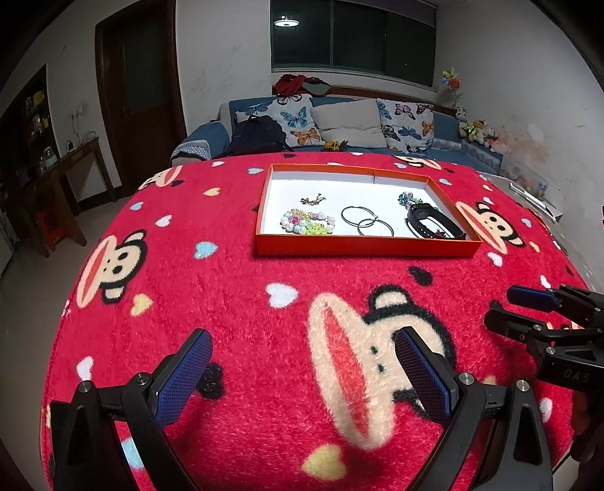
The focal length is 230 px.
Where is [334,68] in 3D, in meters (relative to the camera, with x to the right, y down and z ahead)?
(0.355, -2.009, 2.054)

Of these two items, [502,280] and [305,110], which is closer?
[502,280]

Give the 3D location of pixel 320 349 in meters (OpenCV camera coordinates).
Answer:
(0.016, 0.088, 0.184)

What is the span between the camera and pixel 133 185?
1.909m

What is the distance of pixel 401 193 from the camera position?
38.8cm

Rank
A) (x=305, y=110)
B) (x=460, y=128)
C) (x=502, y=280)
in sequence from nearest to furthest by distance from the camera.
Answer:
(x=502, y=280)
(x=305, y=110)
(x=460, y=128)

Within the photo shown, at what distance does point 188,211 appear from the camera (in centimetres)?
35.1

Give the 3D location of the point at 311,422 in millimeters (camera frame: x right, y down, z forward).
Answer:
(7, 130, 136)

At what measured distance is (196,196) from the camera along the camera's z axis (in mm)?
389

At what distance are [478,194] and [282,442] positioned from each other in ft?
1.919

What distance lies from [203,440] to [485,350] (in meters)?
0.273

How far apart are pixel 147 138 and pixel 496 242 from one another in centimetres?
247.5

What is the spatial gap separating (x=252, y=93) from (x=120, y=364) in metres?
2.067

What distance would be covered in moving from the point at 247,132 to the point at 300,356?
1551 mm

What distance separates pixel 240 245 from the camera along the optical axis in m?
0.285

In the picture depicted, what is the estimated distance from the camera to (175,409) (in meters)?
0.062

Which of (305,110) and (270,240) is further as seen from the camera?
(305,110)

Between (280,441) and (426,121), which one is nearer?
(280,441)

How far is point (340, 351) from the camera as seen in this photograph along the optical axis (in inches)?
7.16

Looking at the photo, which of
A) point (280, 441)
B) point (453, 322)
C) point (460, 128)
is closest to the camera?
point (280, 441)

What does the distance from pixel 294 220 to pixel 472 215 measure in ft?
1.098

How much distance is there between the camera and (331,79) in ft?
6.420

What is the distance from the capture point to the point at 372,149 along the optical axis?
1.645 m
